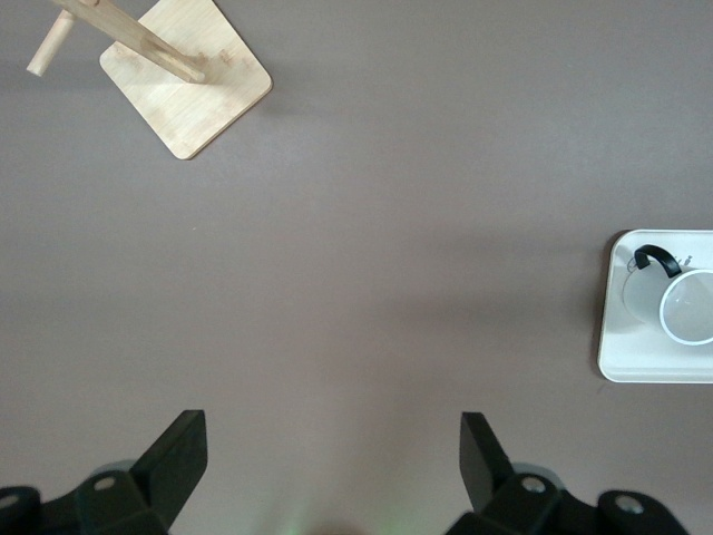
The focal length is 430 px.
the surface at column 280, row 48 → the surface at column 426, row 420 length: 547 mm
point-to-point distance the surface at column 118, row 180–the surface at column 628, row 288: 703 mm
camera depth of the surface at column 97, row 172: 569 mm
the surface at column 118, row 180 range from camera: 571 mm
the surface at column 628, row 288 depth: 583 mm
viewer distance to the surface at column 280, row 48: 539 mm
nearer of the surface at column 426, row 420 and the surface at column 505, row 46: The surface at column 505, row 46
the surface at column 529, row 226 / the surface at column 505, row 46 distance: 231 mm
